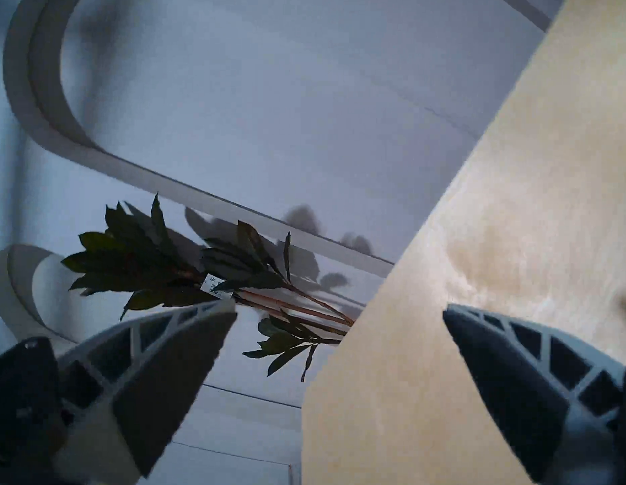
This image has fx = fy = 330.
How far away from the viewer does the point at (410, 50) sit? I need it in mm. 1129 mm
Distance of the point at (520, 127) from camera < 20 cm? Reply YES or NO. NO
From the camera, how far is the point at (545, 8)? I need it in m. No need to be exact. 1.14 m
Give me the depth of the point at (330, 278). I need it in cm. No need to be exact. 156 cm
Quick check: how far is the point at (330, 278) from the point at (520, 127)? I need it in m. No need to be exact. 1.29 m
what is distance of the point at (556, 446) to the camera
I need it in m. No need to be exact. 0.06 m
